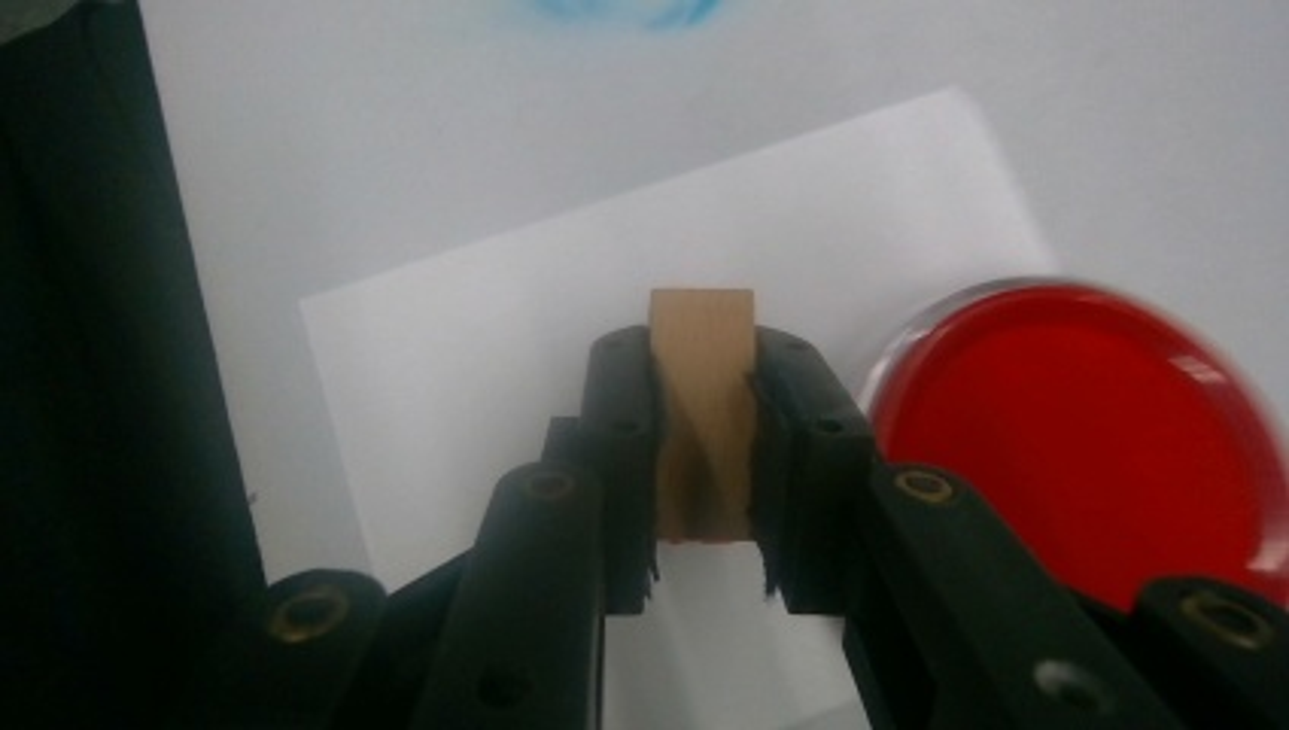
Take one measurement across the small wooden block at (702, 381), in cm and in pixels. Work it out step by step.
True span ≈ 3.5 cm
Edges: (702, 290), (702, 539)
Span in pixels = 539 − 290 = 249 px
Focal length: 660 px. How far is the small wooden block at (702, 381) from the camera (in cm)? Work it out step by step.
Distance = focal length × true span / span in pixels = 660 × 3.5 / 249 = 9.3 cm
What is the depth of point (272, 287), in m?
0.128
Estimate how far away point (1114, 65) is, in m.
0.148
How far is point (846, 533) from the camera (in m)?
0.076
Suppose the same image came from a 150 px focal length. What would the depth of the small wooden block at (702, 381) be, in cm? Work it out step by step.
Distance = focal length × true span / span in pixels = 150 × 3.5 / 249 = 2.1 cm
